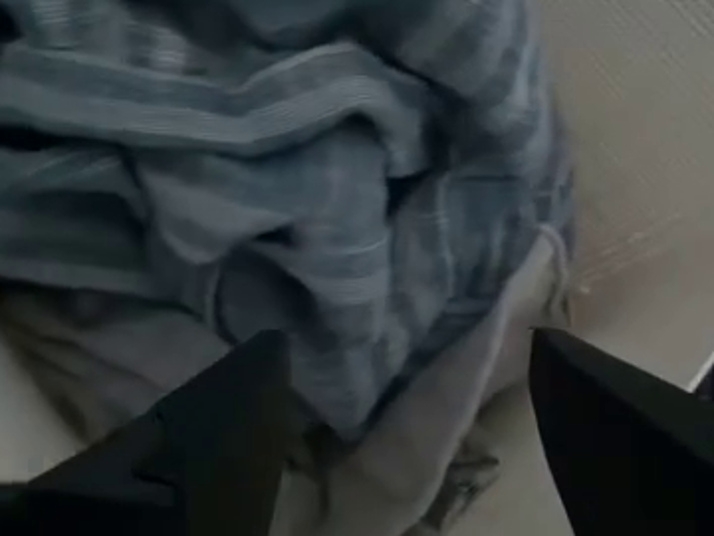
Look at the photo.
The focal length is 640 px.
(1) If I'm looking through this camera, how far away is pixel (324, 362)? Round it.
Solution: 8 inches.
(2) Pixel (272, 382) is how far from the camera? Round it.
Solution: 3 inches.
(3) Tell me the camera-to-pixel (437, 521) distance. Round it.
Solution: 9 inches.
